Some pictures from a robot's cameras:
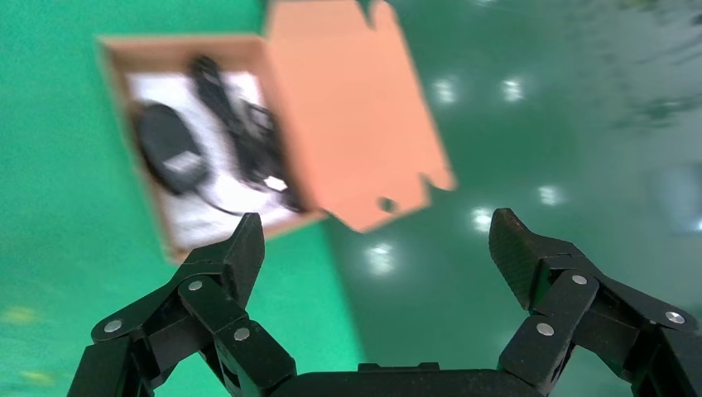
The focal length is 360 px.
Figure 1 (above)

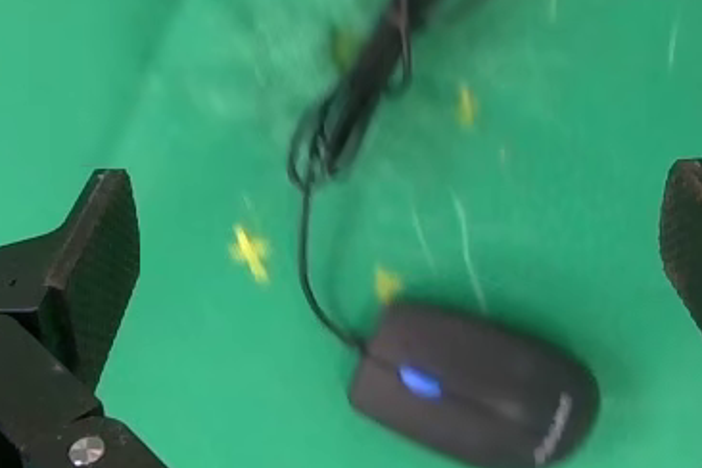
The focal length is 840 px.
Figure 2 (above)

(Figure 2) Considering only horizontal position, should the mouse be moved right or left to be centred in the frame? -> Left.
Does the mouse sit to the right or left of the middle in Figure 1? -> Left.
